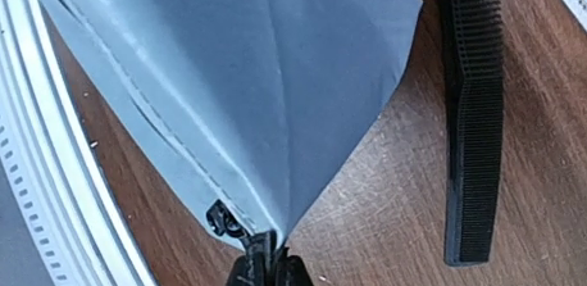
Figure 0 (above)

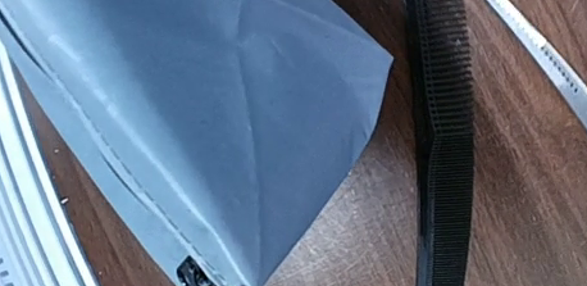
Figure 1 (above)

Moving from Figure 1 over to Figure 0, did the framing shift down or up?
down
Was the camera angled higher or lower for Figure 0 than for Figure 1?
lower
